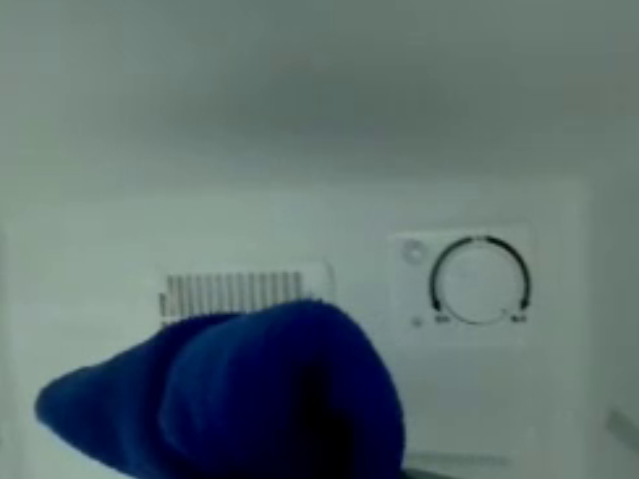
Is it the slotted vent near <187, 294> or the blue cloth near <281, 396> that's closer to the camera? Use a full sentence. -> Of the two, the slotted vent near <187, 294> and the blue cloth near <281, 396>, the one nearest the camera is the blue cloth.
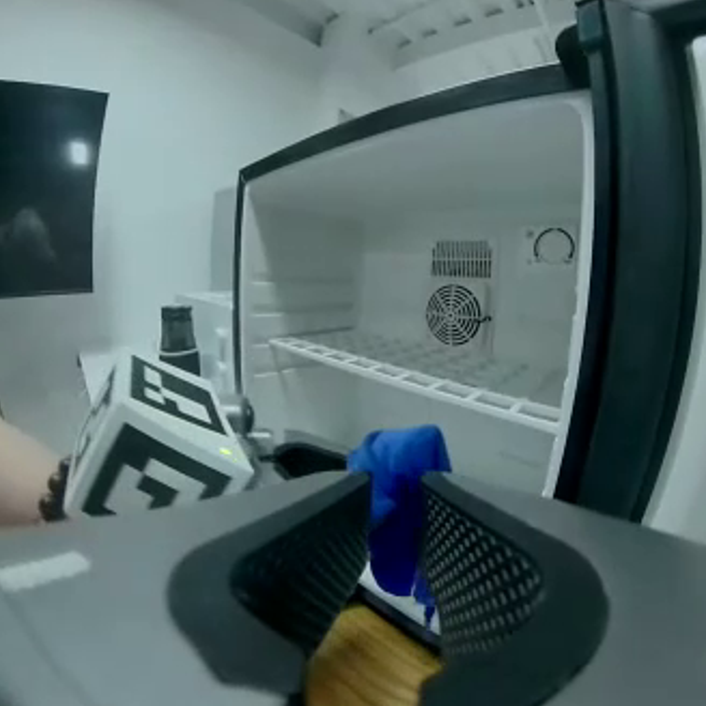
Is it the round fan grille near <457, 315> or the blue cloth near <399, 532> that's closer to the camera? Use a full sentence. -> Of the two, the round fan grille near <457, 315> and the blue cloth near <399, 532>, the one nearest the camera is the blue cloth.
